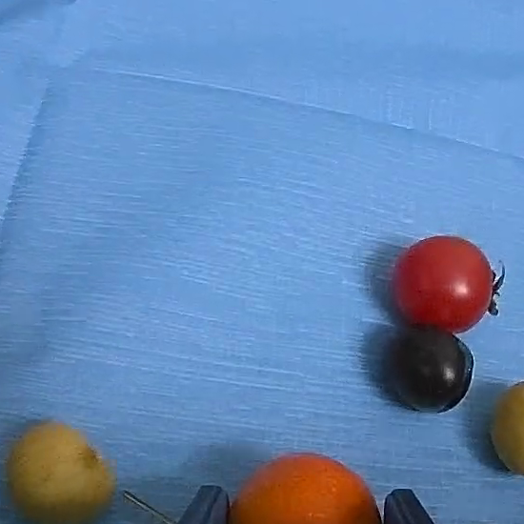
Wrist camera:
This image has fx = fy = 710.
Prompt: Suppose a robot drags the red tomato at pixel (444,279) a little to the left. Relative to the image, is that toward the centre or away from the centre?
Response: toward the centre

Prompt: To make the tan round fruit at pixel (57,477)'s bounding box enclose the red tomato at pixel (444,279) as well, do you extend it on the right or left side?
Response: right

